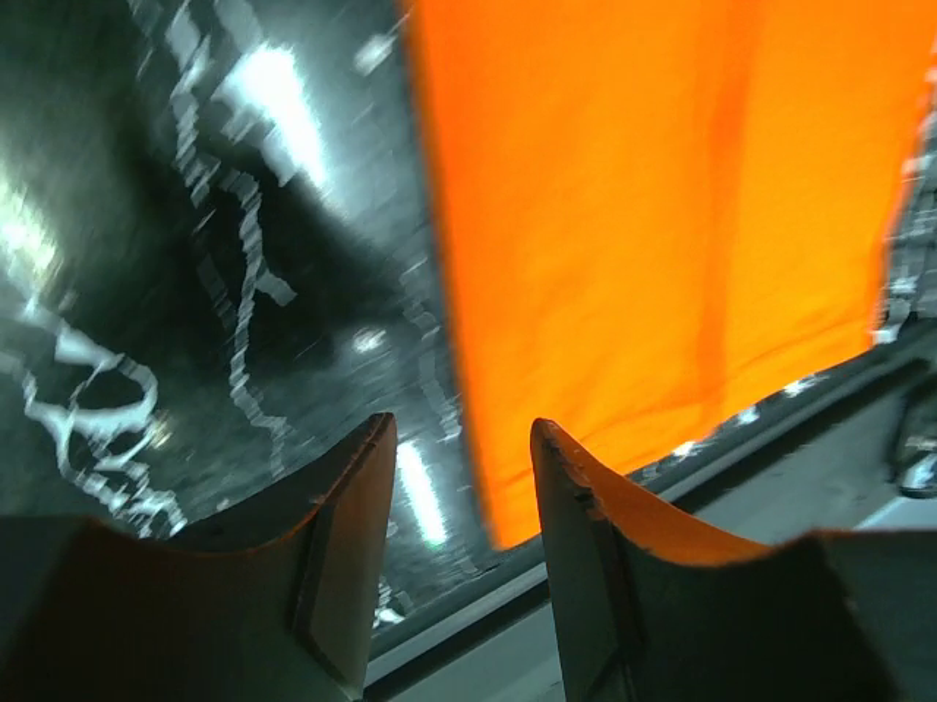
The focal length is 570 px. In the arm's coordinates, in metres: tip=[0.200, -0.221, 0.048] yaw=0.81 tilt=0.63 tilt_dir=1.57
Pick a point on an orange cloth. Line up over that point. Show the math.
Orange cloth: at (668, 176)
Spot straight below the gripper: (408, 371)
Gap right in the picture ≈ 0.088 m
Gap up in the picture ≈ 0.055 m
Picture right, in the arm's axes = (cos(yaw), sin(yaw)) = (cos(0.81), sin(0.81)) = (0.689, 0.724)
Picture up, in the arm's axes = (-sin(yaw), cos(yaw)) = (-0.724, 0.689)
Move = gap right × picture right + gap up × picture up = 0.088 × (0.689, 0.724) + 0.055 × (-0.724, 0.689) = (0.021, 0.102) m
Goal = tip + move = (0.200, -0.221) + (0.021, 0.102) = (0.221, -0.119) m
Distance to move = √(0.021² + 0.102²) = 0.104 m
Lined up before the move (within 0.02 m)? 0.104 ≥ 0.02, so no
